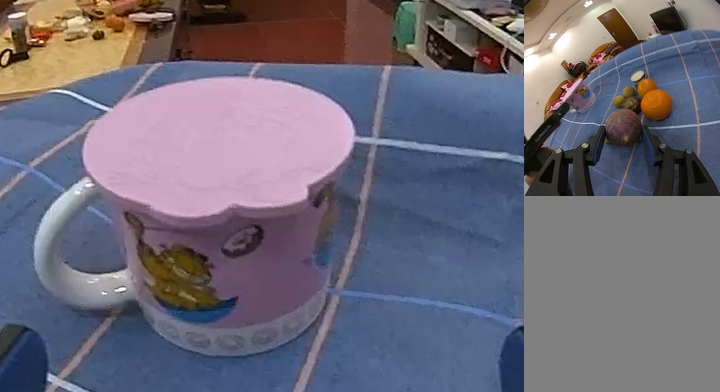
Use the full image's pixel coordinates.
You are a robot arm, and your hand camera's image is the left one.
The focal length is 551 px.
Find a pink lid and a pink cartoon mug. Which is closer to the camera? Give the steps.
Pink lid: pixel (217, 148), depth ≈ 19.3 cm
Pink cartoon mug: pixel (220, 224), depth ≈ 17.2 cm
Comparison: 17.2 < 19.3
Answer: pink cartoon mug
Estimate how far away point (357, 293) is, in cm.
24.1
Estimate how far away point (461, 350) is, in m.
0.207
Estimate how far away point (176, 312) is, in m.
0.203
